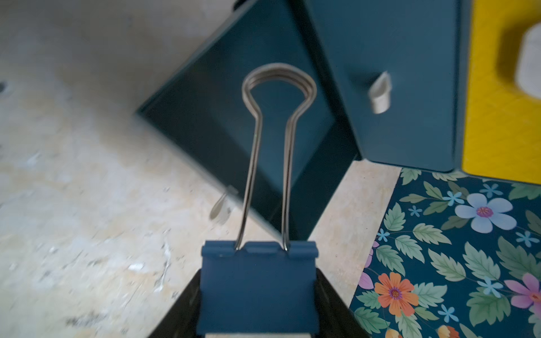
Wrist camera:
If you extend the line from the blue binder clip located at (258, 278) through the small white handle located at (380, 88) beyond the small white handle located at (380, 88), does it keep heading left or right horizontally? Right
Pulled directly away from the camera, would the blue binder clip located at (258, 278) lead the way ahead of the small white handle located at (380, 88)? No
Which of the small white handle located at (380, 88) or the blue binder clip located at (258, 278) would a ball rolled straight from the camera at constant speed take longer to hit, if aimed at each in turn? The small white handle
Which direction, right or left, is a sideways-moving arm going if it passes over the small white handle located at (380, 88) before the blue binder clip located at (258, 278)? Left
